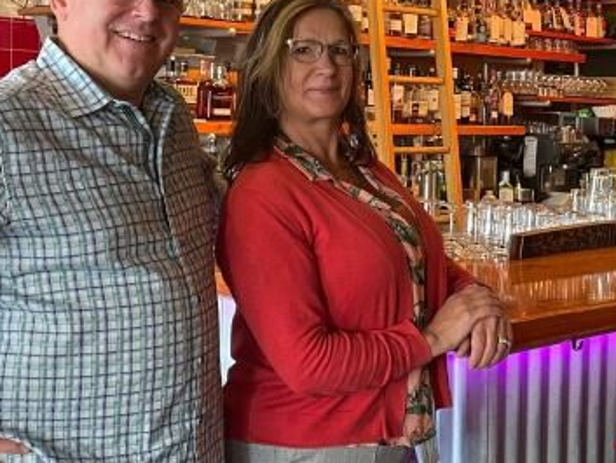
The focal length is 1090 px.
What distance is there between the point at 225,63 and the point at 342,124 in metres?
3.44

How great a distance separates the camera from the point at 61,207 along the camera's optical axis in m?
1.44

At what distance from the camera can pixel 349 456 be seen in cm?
169

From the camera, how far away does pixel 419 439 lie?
5.72 ft

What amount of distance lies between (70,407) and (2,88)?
425 millimetres

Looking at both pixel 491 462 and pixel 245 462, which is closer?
pixel 245 462

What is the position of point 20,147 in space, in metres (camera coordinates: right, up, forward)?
(-0.36, 0.11, 1.43)

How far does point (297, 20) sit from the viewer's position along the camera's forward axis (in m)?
1.71

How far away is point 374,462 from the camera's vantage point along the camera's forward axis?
1.71m

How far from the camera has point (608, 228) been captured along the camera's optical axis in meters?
3.20

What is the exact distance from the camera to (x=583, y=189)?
3638 mm

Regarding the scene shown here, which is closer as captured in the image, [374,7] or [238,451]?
[238,451]

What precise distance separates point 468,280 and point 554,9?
5213 mm

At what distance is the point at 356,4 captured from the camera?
5.64 metres

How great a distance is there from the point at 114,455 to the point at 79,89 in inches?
19.2

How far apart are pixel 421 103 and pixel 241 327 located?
13.6 ft

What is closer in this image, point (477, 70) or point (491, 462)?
point (491, 462)

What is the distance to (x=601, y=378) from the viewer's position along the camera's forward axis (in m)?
2.59

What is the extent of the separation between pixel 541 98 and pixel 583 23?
828mm

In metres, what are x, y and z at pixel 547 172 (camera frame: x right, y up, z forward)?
(1.48, 0.37, 6.66)

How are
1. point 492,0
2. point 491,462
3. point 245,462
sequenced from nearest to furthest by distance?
1. point 245,462
2. point 491,462
3. point 492,0

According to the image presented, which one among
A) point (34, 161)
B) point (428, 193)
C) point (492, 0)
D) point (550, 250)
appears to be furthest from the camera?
point (492, 0)

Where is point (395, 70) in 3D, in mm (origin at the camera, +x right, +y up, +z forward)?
(485, 897, 6064)
